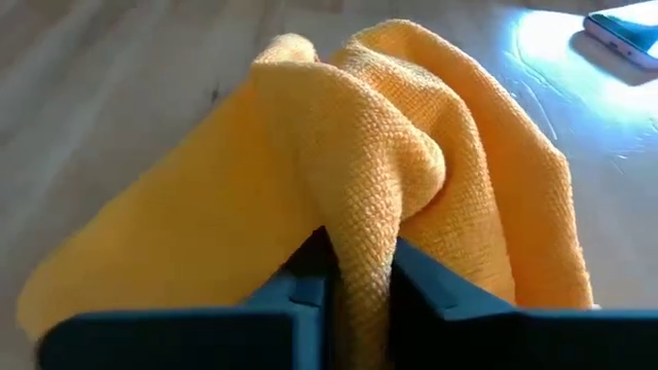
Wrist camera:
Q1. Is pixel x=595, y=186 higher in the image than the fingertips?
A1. yes

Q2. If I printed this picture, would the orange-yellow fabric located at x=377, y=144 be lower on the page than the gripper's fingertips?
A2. no

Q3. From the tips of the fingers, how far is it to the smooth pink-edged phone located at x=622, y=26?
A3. 312mm

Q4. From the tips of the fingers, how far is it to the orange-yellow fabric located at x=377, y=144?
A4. 36mm

